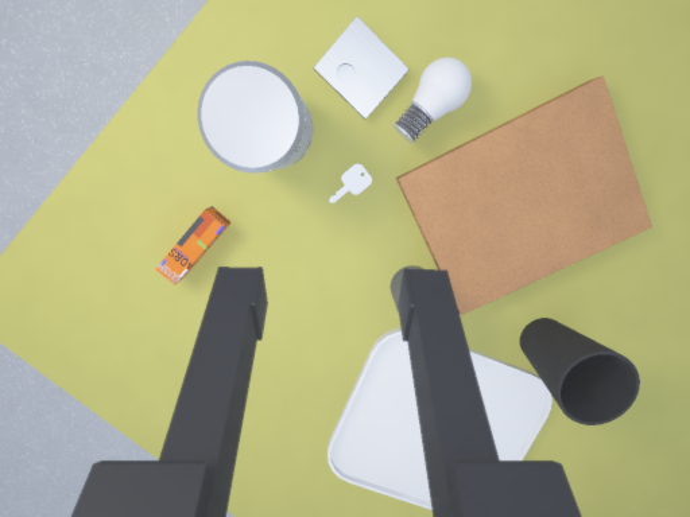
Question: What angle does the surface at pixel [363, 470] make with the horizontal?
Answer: Approximately 0 deg

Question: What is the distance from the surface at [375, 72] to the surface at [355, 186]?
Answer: Approximately 10 cm

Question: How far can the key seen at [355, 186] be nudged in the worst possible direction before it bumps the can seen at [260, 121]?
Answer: Approximately 4 cm

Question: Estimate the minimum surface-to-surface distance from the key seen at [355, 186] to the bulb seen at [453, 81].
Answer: Approximately 4 cm

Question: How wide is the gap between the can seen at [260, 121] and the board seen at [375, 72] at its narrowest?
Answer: Approximately 3 cm

